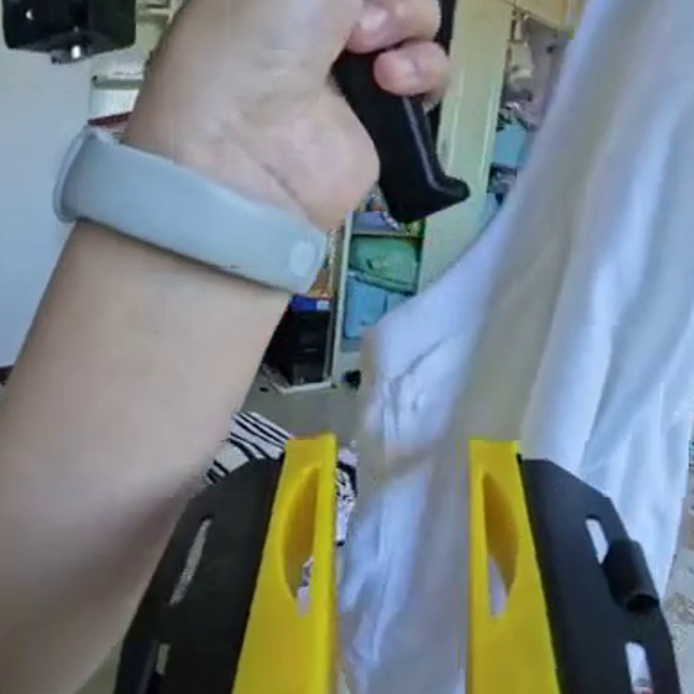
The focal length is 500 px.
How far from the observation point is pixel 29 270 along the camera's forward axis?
9.894 ft

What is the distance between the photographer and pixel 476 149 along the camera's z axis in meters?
3.551

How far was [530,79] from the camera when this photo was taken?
3637 millimetres

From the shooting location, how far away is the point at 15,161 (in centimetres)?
276.9

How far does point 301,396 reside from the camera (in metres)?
3.378

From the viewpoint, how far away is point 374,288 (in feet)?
12.180

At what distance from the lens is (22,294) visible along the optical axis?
9.972 ft
